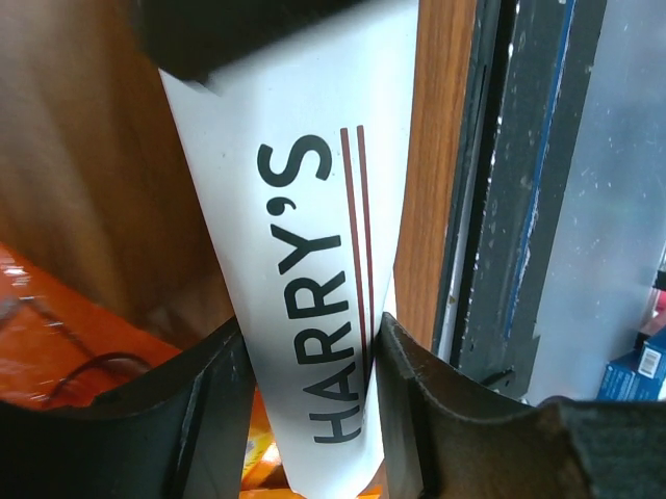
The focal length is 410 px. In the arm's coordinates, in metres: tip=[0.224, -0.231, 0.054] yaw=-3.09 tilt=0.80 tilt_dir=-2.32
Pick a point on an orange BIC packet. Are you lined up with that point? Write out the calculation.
Orange BIC packet: pixel (68, 350)
Going straight down, the gripper lands at: (317, 319)
Offset right in the image ≈ -0.075 m
Offset up in the image ≈ 0.010 m (measured parallel to the ground, though from here the point appears below the landing spot)
Image right, in the arm's axes = (cos(yaw), sin(yaw)) = (cos(-3.09), sin(-3.09)) = (-0.999, -0.052)
Image up, in the arm's axes = (-sin(yaw), cos(yaw)) = (0.052, -0.999)
Move = offset right * image right + offset up * image up = -0.075 * (-0.999, -0.052) + 0.010 * (0.052, -0.999) = (0.075, -0.006) m
Goal = tip + move = (0.224, -0.231) + (0.075, -0.006) = (0.299, -0.237) m
Distance to move = sqrt(0.075^2 + (-0.006)^2) = 0.075 m
Lined up (within 0.02 m)? 0.075 >= 0.02, so no
